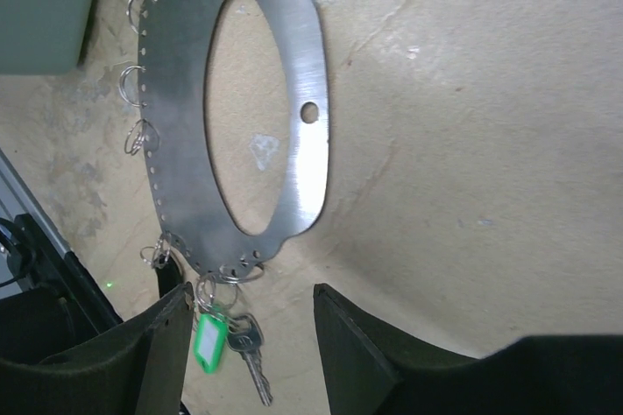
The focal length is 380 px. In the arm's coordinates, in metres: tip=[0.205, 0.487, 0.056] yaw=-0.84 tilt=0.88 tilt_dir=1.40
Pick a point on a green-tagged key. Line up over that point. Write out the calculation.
Green-tagged key: at (211, 327)
Going straight down, the gripper lands at: (305, 259)
Gap right in the picture ≈ -0.060 m
Gap up in the picture ≈ -0.050 m
Picture right, in the arm's axes = (cos(yaw), sin(yaw)) = (cos(-0.84), sin(-0.84)) = (0.667, -0.745)
Picture up, in the arm's axes = (-sin(yaw), cos(yaw)) = (0.745, 0.667)
Move = gap right × picture right + gap up × picture up = -0.060 × (0.667, -0.745) + (-0.050) × (0.745, 0.667) = (-0.077, 0.011) m
Target = tip + move = (0.205, 0.487) + (-0.077, 0.011) = (0.128, 0.498) m
Distance to move = √((-0.077)² + 0.011²) = 0.078 m
Lined up before the move (within 0.02 m)? 0.078 ≥ 0.02, so no
